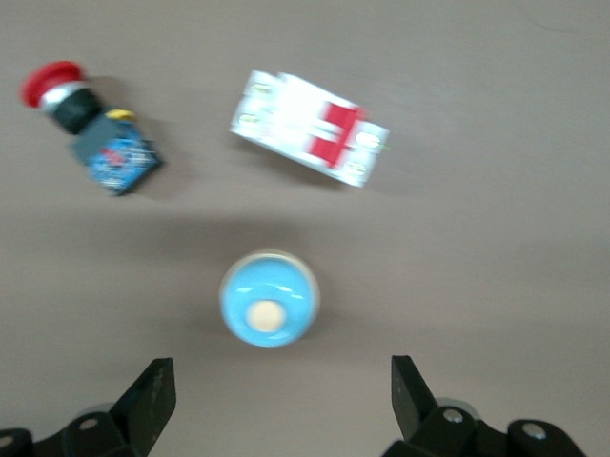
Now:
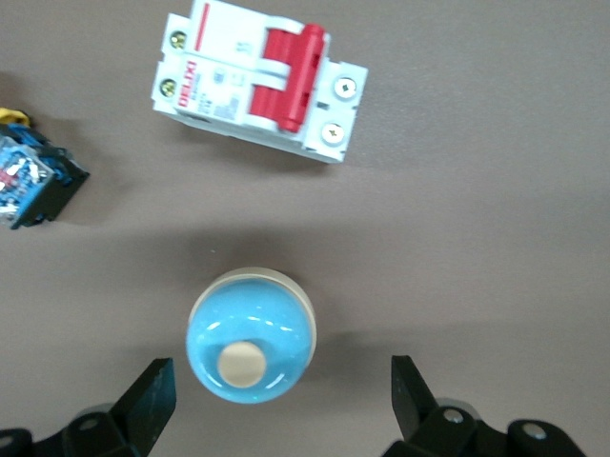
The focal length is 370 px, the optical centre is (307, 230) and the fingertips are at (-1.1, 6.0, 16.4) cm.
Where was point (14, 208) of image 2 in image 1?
[118, 183]
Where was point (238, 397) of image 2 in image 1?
[256, 339]
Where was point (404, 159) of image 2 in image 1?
[400, 188]
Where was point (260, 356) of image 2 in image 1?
[278, 311]
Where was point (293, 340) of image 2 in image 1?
[301, 305]
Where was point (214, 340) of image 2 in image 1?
[245, 298]
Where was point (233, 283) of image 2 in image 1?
[260, 259]
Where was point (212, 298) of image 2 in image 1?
[243, 269]
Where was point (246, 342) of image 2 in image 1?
[269, 301]
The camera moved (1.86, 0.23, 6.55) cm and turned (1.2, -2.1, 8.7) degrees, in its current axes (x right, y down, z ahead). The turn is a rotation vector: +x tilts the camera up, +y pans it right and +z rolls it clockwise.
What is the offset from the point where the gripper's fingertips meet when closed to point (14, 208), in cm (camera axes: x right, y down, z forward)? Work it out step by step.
Same point in image 1: (118, 183)
Lens distortion: small
With the camera's turn undone = (118, 183) rotated by (-1.2, 2.1, -8.7) degrees = (131, 219)
Disparity in x = 131 − 14 = 117 px
Pixels from centre = 131 − 307 = -176 px
Depth = (focal length × move right − pixels from centre × move ahead) ÷ disparity = (370 × 1.86 − (-176) × 6.55) ÷ 117 = (688.2 − (-1152.8)) ÷ 117 = 1841 ÷ 117 = 15.7 cm
Right of the camera ≈ -12.6 cm
Down from the camera ≈ -0.9 cm
From the fingertips = (right, down, depth) − fingertips = (-12.6, -0.9, 15.7) − (-1.1, 6.0, 16.4) = (-11.5, -6.9, -0.7) cm
Is that point where the fingertips would close? no
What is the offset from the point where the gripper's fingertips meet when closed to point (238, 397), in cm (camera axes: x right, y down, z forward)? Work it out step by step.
Same point in image 1: (256, 339)
Lens distortion: small
With the camera's turn undone = (256, 339) rotated by (-1.2, 2.1, -8.7) degrees = (287, 353)
Disparity in x = 287 − 238 = 49 px
Pixels from centre = 287 − 307 = -20 px
Depth = (focal length × move right − pixels from centre × move ahead) ÷ disparity = (370 × 1.86 − (-20) × 6.55) ÷ 49 = (688.2 − (-131)) ÷ 49 = 819.2 ÷ 49 = 16.7 cm
Right of the camera = (x − centre x) × depth ÷ focal length = (238 − 307) × 16.7 ÷ 370 = -3.1 cm
Down from the camera = (y − centre y) × depth ÷ focal length = (397 − 230) × 16.7 ÷ 370 = 7.5 cm
From the fingertips = (right, down, depth) − fingertips = (-3.1, 7.5, 16.7) − (-1.1, 6.0, 16.4) = (-2.0, 1.5, 0.3) cm
Is that point where the fingertips would close? maybe
